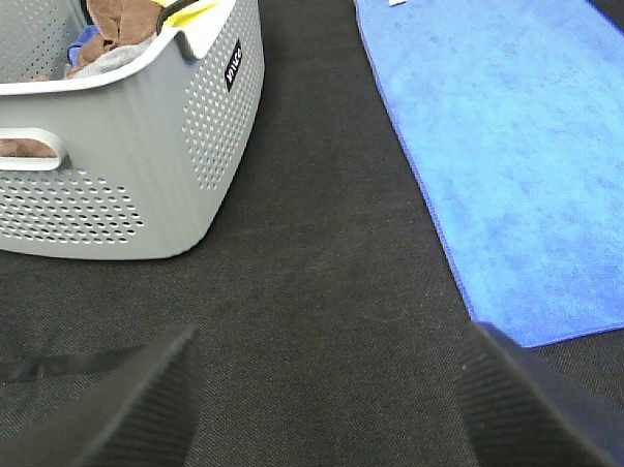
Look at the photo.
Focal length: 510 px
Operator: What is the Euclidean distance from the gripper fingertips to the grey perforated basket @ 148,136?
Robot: 0.290 meters
